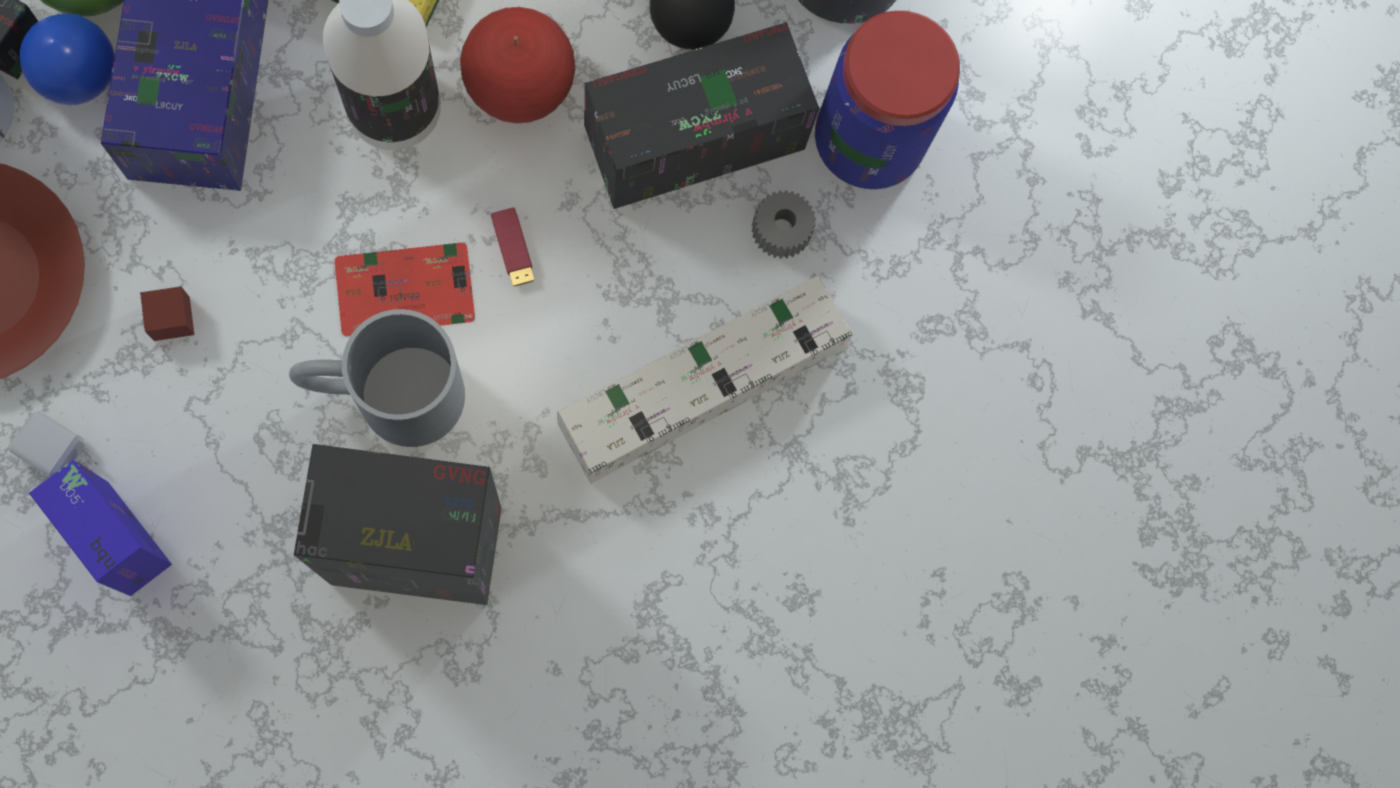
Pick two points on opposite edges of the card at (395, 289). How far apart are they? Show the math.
Real size ≈ 8.5 cm
Edge pixels: (338, 296), (470, 281)
Size in pixels = √((470 - 338)² + (296 - 281)²) = 133 px
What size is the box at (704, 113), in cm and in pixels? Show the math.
Real size ≈ 14.3 cm
Edge pixels: (592, 148), (808, 81)
Size in pixels = √((808 - 592)² + (148 - 81)²) = 226 px
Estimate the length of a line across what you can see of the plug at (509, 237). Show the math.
Real size ≈ 5.0 cm
Edge pixels: (502, 210), (523, 283)
Size in pixels = √((523 - 502)² + (283 - 210)²) = 76 px
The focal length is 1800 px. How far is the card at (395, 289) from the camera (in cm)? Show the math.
Depth = focal length × real size / size in pixels = 1800 × 8.5 / 133 = 115.0 cm
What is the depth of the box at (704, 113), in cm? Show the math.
Depth = focal length × real size / size in pixels = 1800 × 14.3 / 226 = 113.9 cm
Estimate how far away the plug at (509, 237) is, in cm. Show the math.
Depth = focal length × real size / size in pixels = 1800 × 5.0 / 76 = 118.4 cm
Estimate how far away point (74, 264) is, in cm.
113.8
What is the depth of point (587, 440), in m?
1.113
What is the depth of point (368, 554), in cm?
97.6
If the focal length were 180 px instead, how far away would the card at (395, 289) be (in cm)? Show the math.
Depth = focal length × real size / size in pixels = 180 × 8.5 / 133 = 11.5 cm
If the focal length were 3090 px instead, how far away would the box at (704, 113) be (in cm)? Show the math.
Depth = focal length × real size / size in pixels = 3090 × 14.3 / 226 = 195.5 cm
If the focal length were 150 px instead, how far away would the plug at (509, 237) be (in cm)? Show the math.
Depth = focal length × real size / size in pixels = 150 × 5.0 / 76 = 9.9 cm
